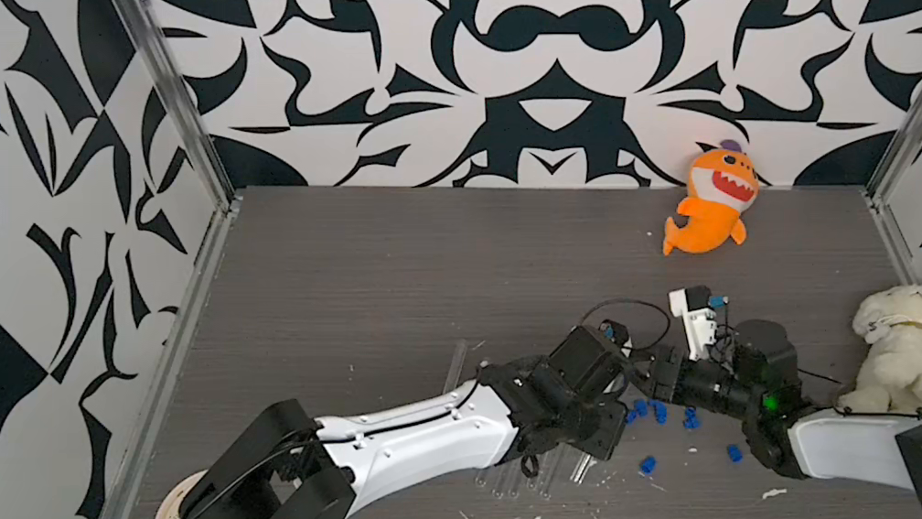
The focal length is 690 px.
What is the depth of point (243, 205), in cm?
124.0
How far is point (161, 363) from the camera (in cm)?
107.4
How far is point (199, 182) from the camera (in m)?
1.24
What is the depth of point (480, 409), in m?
0.59
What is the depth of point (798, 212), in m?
1.25
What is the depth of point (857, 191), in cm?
127.2
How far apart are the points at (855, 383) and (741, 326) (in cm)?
33.0
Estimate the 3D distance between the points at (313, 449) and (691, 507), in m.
0.57
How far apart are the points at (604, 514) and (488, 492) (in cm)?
14.9
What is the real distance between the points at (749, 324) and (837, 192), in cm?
64.1
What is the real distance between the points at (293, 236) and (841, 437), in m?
0.93
